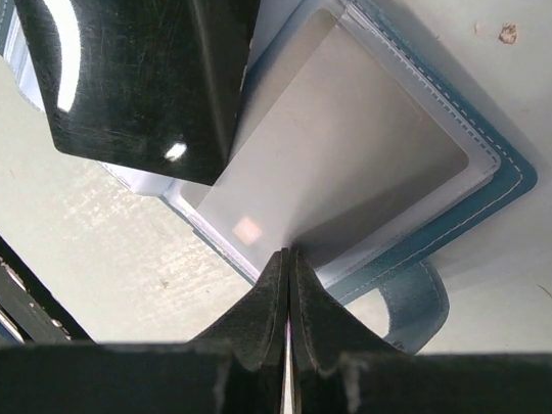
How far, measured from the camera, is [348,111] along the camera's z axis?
11.8 cm

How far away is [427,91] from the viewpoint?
108 mm

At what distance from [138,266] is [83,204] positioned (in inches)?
1.41

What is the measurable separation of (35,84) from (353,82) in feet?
0.345

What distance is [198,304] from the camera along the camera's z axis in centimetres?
19.6

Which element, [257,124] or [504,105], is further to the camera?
[257,124]

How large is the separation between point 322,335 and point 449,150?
62 millimetres

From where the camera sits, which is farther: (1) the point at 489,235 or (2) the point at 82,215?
(2) the point at 82,215

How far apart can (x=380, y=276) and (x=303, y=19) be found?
0.262 ft

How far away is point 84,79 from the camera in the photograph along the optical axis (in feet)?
0.397

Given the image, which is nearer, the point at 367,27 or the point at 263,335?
the point at 263,335

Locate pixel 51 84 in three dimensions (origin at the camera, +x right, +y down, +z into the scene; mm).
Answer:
(-62, -34, 124)

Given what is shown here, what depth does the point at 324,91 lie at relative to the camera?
11.8 centimetres

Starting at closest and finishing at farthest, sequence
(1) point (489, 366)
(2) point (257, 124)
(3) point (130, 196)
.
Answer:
(1) point (489, 366), (2) point (257, 124), (3) point (130, 196)

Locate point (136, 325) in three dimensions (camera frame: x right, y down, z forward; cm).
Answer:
(-7.1, 6.0, 22.6)

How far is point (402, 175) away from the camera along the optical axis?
120 millimetres

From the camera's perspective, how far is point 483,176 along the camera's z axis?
112mm

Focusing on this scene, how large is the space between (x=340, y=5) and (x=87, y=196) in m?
0.136

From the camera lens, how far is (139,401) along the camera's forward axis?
3.1cm

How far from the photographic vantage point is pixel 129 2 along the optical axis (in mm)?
105

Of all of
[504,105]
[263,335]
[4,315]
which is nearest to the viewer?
[263,335]

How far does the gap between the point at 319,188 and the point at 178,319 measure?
0.112 m

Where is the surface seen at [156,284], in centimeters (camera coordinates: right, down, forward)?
(-5.4, 3.5, 20.2)
